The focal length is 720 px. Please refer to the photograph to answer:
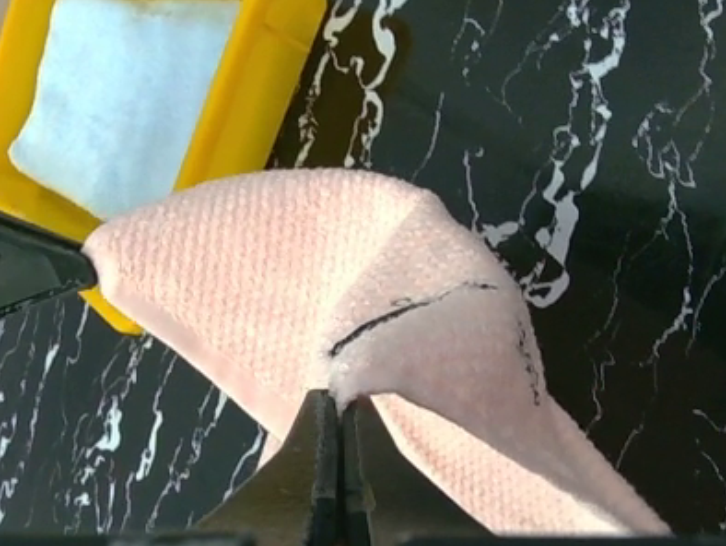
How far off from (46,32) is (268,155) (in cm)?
34.1

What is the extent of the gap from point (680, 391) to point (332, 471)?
21.5 cm

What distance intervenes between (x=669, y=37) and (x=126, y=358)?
0.41 metres

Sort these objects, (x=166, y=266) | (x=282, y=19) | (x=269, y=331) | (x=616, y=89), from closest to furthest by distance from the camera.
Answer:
(x=269, y=331), (x=166, y=266), (x=616, y=89), (x=282, y=19)

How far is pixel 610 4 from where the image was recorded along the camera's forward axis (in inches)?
12.88

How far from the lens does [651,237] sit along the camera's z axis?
0.29m

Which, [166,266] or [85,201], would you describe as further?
[85,201]

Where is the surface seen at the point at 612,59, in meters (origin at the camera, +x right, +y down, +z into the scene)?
(0.109, -0.093, 0.321)

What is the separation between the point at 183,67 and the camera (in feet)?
1.70

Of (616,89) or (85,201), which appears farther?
(85,201)

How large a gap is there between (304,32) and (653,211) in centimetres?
24.6

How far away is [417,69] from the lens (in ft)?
1.30

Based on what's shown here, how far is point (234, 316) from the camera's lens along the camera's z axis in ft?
0.85

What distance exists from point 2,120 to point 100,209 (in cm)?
19.5

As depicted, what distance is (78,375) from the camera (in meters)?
0.58

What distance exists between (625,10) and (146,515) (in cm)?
41.5

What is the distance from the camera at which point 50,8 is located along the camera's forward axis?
2.167 ft

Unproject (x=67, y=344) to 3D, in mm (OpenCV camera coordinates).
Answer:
(-248, 60, 598)

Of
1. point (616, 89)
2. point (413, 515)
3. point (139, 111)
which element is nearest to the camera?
point (413, 515)

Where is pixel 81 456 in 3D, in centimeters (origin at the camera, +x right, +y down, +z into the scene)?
(-21.9, 14.3, 54.9)

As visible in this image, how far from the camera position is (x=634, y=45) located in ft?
1.04

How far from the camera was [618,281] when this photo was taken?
29.9cm

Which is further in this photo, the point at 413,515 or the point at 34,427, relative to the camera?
the point at 34,427
